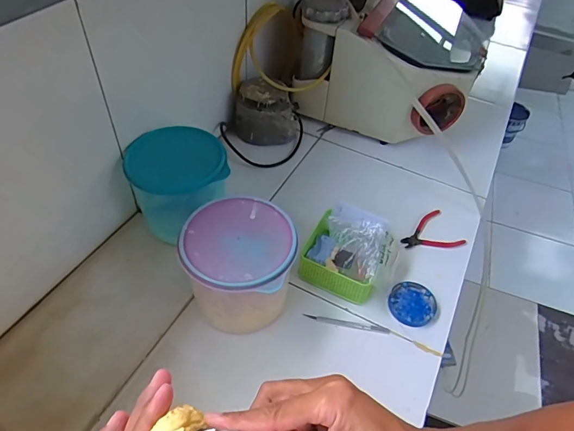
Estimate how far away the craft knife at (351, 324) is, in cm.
67.2
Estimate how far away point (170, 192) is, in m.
0.650
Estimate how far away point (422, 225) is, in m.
0.801
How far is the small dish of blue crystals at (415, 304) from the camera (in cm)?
69.8
